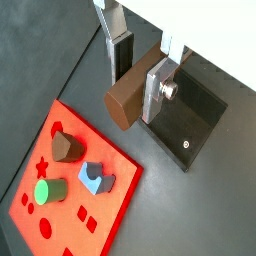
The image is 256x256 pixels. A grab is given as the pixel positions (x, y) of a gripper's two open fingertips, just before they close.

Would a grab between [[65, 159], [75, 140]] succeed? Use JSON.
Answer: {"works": false, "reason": "too_narrow"}

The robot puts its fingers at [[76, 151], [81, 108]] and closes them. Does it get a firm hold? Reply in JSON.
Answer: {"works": false, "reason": "finger_hits_object"}

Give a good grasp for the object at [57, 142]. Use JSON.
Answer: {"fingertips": [[67, 170], [73, 127]]}

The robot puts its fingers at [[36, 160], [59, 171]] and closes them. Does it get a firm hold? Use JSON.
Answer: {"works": false, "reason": "slips"}

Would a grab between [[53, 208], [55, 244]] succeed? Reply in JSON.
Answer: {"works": false, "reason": "misses"}

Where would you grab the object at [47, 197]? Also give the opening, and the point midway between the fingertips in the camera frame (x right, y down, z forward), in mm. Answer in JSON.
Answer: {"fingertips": [[54, 171], [54, 209]], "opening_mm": 54, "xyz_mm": [-136, 88, 301]}

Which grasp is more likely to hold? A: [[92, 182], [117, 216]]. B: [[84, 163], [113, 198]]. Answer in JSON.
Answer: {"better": "B", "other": "finger_hits_object"}

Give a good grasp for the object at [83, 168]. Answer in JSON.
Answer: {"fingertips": [[87, 196], [107, 158]]}

